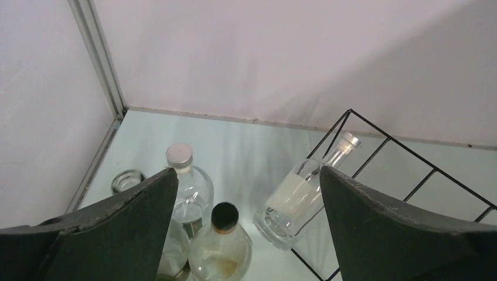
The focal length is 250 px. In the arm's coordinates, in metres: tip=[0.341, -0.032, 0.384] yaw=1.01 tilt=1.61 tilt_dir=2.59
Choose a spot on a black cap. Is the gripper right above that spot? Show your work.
Black cap: pixel (223, 218)
Where the gripper would land: (226, 274)
Error right in the image ≈ -0.009 m
Error up in the image ≈ 0.025 m
Image right, in the arm's axes = (cos(yaw), sin(yaw)) = (cos(1.01), sin(1.01)) = (0.532, 0.847)
Image up, in the arm's axes = (-sin(yaw), cos(yaw)) = (-0.847, 0.532)
Move = error right · image right + error up · image up = -0.009 · (0.532, 0.847) + 0.025 · (-0.847, 0.532) = (-0.026, 0.006) m
New position = tip + move = (0.341, -0.032) + (-0.026, 0.006) = (0.315, -0.026) m
Length of the move = √((-0.026)² + 0.006²) = 0.027 m
Lined up (within 0.02 m)? 0.027 ≥ 0.02, so no
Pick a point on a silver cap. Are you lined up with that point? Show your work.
Silver cap: pixel (178, 153)
Where the gripper would land: (226, 274)
Error right in the image ≈ -0.073 m
Error up in the image ≈ 0.117 m
Image right, in the arm's axes = (cos(yaw), sin(yaw)) = (cos(1.01), sin(1.01)) = (0.532, 0.847)
Image up, in the arm's axes = (-sin(yaw), cos(yaw)) = (-0.847, 0.532)
Move = error right · image right + error up · image up = -0.073 · (0.532, 0.847) + 0.117 · (-0.847, 0.532) = (-0.138, 0.000) m
New position = tip + move = (0.341, -0.032) + (-0.138, 0.000) = (0.203, -0.032) m
Length of the move = √((-0.138)² + 0.000²) = 0.138 m
Lined up (within 0.02 m)? 0.138 ≥ 0.02, so no
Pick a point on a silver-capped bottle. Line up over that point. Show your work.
Silver-capped bottle: pixel (294, 203)
Where the gripper would land: (226, 274)
Error right in the image ≈ 0.119 m
Error up in the image ≈ 0.132 m
Image right, in the arm's axes = (cos(yaw), sin(yaw)) = (cos(1.01), sin(1.01)) = (0.532, 0.847)
Image up, in the arm's axes = (-sin(yaw), cos(yaw)) = (-0.847, 0.532)
Move = error right · image right + error up · image up = 0.119 · (0.532, 0.847) + 0.132 · (-0.847, 0.532) = (-0.048, 0.171) m
New position = tip + move = (0.341, -0.032) + (-0.048, 0.171) = (0.293, 0.139) m
Length of the move = √((-0.048)² + 0.171²) = 0.178 m
Lined up before the move (within 0.02 m)? 0.178 ≥ 0.02, so no
